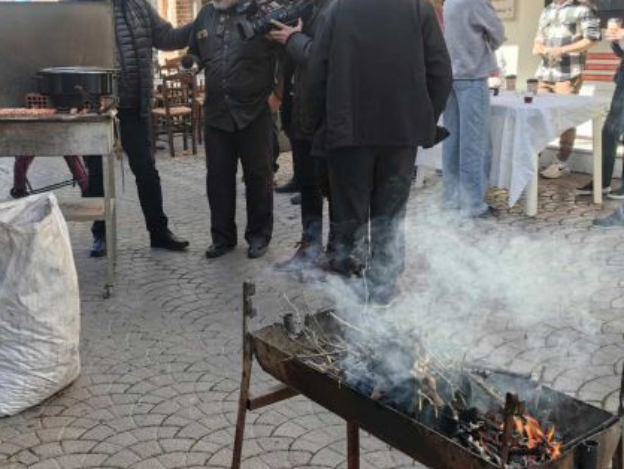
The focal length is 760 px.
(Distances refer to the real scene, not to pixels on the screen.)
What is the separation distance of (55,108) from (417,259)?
2.78m

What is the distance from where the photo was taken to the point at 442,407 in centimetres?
219

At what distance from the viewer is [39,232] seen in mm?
3377

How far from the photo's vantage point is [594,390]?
3705mm

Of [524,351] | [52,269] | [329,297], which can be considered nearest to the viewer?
[52,269]

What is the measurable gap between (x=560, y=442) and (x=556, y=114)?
195 inches

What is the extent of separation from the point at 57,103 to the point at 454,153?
3386 millimetres

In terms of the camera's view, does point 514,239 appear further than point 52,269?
Yes

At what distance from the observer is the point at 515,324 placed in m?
4.52

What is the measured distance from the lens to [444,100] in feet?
15.3

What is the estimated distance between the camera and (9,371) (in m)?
3.39

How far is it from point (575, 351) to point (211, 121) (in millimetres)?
2914

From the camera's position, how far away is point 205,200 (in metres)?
7.59

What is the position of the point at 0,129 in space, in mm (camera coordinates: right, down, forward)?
(-2002, -678, 4784)

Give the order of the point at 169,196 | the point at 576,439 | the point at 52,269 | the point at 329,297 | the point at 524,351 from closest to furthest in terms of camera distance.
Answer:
the point at 576,439 → the point at 52,269 → the point at 524,351 → the point at 329,297 → the point at 169,196

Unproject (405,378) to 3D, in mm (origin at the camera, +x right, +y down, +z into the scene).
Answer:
(281, 438, 2346)

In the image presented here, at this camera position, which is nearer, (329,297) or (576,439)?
(576,439)

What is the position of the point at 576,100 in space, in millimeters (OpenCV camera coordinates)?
(2228, -1129, 6679)

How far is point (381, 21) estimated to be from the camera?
4316mm

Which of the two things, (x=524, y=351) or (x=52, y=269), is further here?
(x=524, y=351)

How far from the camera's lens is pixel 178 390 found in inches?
145

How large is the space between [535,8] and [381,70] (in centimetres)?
497

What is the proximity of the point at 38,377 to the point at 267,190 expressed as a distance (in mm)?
2694
